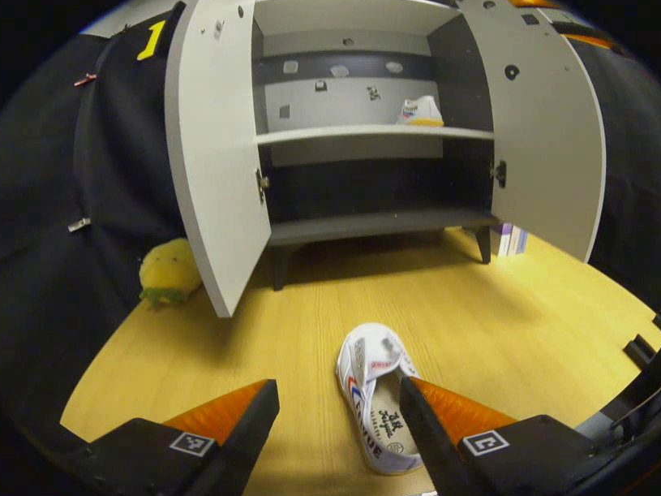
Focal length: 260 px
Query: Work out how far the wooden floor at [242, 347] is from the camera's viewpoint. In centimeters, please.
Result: about 36.4 cm
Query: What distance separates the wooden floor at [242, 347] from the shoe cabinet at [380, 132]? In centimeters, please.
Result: about 46.1 cm
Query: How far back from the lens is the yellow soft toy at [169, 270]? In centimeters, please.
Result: about 47.2 cm
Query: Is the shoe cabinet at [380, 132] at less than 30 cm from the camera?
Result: no
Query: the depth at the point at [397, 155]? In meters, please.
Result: about 0.704 m
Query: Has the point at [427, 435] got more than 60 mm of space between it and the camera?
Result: yes
